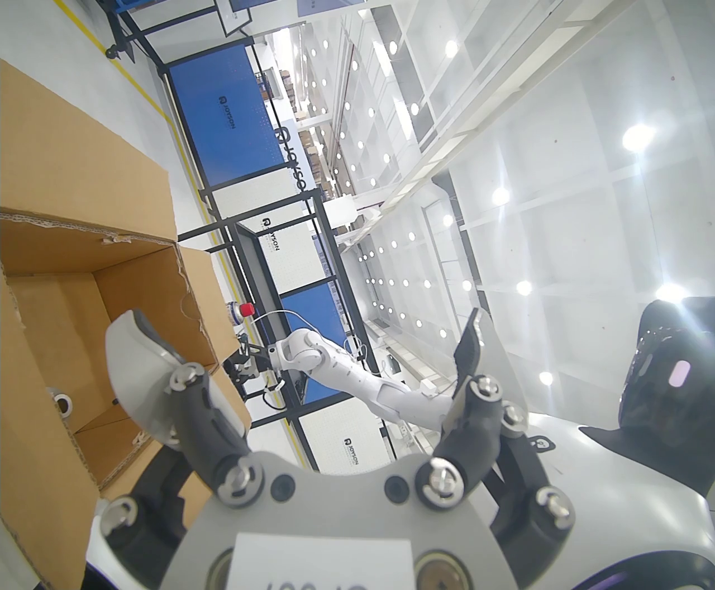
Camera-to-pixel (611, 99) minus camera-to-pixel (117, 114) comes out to 0.6 m.
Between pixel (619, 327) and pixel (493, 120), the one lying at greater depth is pixel (493, 120).
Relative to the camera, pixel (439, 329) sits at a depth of 6.1 m.
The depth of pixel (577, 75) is 2.6 m.
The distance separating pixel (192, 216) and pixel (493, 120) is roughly 4.4 m.
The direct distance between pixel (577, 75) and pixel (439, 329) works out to 4.7 m.
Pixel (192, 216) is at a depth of 2.7 m.
